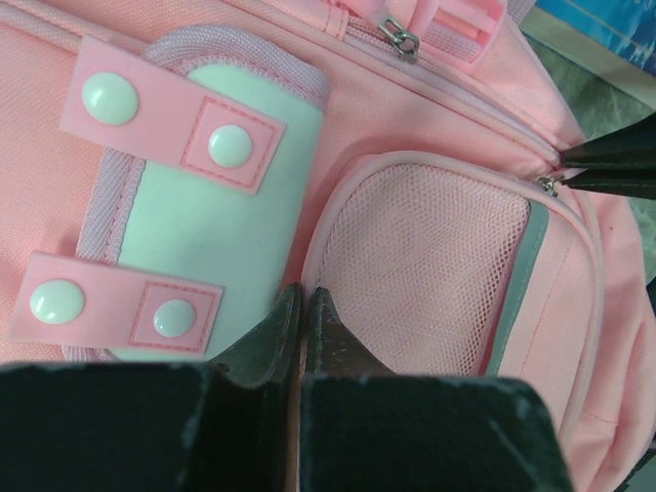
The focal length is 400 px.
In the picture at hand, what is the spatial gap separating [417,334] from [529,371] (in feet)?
0.20

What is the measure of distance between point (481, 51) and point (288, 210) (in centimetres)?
10.3

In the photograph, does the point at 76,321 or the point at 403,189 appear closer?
the point at 76,321

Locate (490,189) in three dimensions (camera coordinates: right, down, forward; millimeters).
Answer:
(67, -24, 162)

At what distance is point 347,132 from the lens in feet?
0.49

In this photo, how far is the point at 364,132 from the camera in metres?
0.15

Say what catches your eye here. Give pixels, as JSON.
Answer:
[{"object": "mesh pocket", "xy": [420, 277]}]

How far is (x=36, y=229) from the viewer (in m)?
0.12

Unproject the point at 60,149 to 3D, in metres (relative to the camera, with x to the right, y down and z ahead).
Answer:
(-0.081, -0.030, 0.121)

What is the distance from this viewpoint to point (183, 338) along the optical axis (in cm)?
13.1

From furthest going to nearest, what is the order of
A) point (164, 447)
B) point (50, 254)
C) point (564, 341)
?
point (564, 341)
point (50, 254)
point (164, 447)

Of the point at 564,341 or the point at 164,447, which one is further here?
the point at 564,341

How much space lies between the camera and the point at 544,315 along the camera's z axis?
0.584ft

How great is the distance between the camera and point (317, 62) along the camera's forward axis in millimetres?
138

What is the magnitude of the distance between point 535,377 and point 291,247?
0.13 metres

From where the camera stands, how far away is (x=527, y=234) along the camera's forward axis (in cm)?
16.5

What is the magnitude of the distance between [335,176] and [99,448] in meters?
0.13

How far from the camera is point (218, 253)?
0.13 metres
